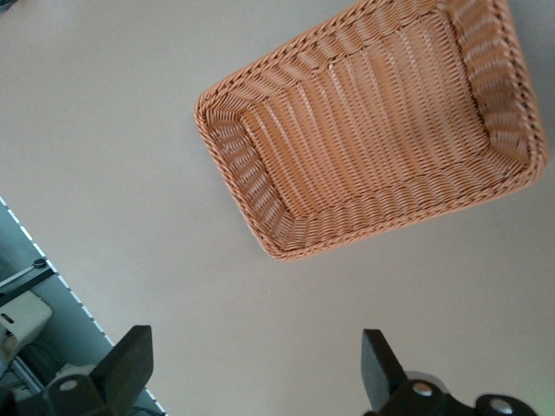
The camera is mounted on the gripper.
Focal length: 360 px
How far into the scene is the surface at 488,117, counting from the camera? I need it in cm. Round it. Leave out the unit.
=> 40
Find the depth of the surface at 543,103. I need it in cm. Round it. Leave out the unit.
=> 40
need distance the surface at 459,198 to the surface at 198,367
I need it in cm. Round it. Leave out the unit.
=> 58
